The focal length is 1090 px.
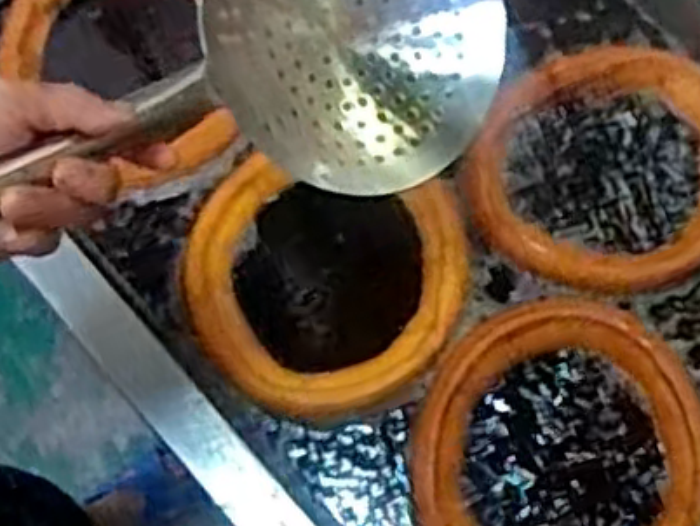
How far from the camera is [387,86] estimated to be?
2.406 ft

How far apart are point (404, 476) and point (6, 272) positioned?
1.176 metres

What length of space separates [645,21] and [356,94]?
337 mm

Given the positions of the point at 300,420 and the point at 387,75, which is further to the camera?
the point at 300,420

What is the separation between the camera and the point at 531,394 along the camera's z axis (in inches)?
33.06

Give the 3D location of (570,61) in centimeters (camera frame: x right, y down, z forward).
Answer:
(18.9, -17.3, 92.8)

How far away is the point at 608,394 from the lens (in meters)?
0.833

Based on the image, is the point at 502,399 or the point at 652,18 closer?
the point at 502,399

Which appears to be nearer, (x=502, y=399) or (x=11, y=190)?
(x=11, y=190)

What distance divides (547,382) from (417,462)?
0.395 feet

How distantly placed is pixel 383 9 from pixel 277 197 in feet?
0.770

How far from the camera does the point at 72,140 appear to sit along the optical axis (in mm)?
559

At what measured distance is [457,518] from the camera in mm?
810

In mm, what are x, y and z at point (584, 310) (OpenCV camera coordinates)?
(185, 38, 847)

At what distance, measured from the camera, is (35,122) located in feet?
1.743

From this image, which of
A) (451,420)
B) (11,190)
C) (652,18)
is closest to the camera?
(11,190)

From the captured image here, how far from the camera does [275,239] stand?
0.910 metres

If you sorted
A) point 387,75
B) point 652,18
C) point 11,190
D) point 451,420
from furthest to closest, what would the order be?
point 652,18
point 451,420
point 387,75
point 11,190

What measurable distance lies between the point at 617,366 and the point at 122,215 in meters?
0.422

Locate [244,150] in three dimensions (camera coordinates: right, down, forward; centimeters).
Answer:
(-8.6, -9.3, 92.9)

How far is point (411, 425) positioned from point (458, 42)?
0.968 feet

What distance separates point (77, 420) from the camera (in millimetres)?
1699

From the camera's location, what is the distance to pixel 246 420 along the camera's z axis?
2.793ft
